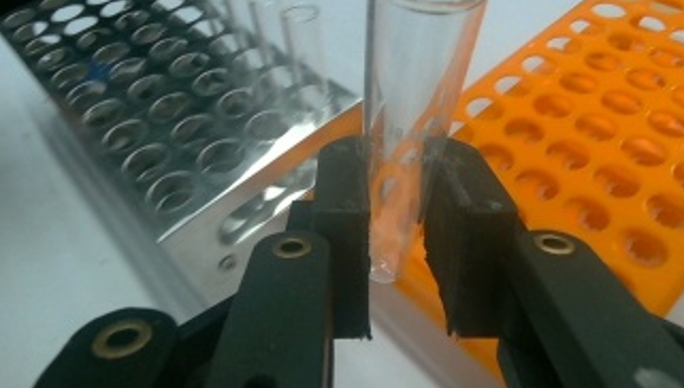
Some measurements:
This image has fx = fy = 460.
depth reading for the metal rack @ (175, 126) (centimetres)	20.5
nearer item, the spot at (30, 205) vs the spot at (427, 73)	spot at (427, 73)
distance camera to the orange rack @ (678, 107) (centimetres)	20.3
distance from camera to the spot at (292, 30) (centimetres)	17.9
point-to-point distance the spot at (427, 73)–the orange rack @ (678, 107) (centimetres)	19.7
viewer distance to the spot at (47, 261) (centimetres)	26.4
